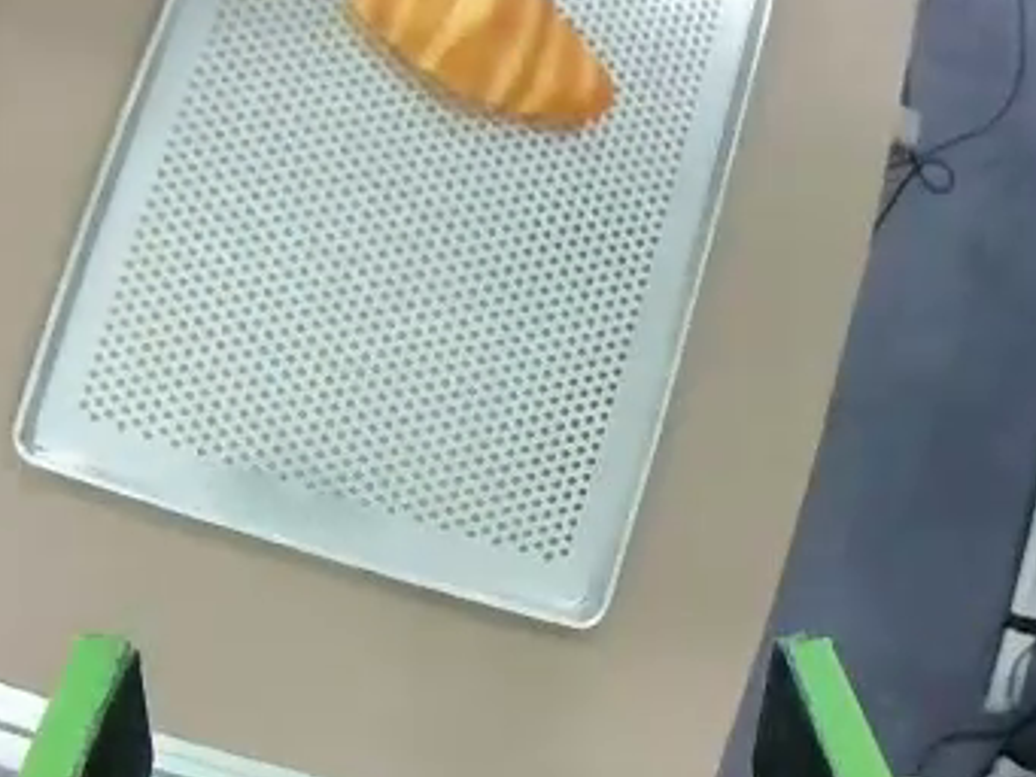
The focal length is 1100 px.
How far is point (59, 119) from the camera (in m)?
0.53
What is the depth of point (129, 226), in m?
0.53
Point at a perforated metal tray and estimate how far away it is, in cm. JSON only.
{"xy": [366, 326], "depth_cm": 54.4}
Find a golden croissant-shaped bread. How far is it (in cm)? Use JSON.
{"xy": [472, 22], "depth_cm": 51.3}
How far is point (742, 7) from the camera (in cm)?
59.0
